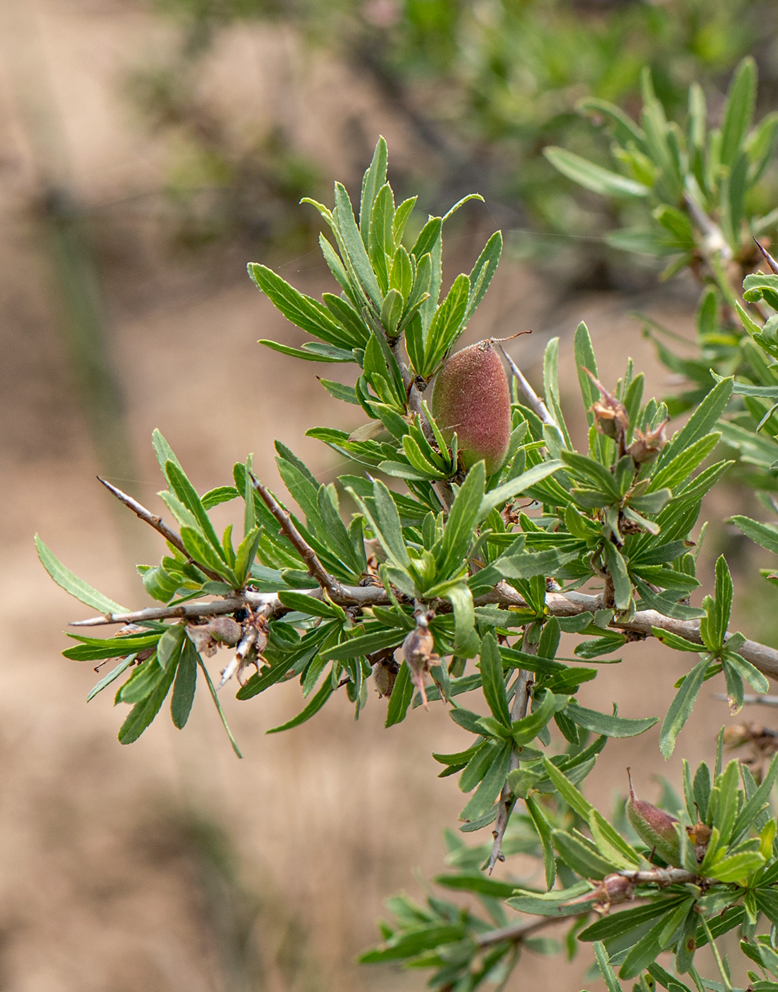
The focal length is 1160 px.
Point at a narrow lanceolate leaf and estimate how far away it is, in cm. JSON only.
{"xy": [462, 523], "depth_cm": 15.3}
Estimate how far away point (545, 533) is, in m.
0.166
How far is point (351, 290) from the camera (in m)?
0.169
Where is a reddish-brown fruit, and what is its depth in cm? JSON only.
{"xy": [474, 404], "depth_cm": 16.4}
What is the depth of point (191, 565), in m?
0.159
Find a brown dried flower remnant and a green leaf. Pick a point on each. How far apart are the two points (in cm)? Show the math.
Brown dried flower remnant: pixel (420, 652), depth ≈ 14.7 cm
Green leaf: pixel (354, 245), depth ≈ 16.4 cm
Offset in the image plane ≈ 5.6 cm
Depth offset = 16.4 - 14.7 = 1.7 cm
Distance = √(offset in the image plane² + depth offset²) = √(5.6² + 1.7²) = 5.9 cm
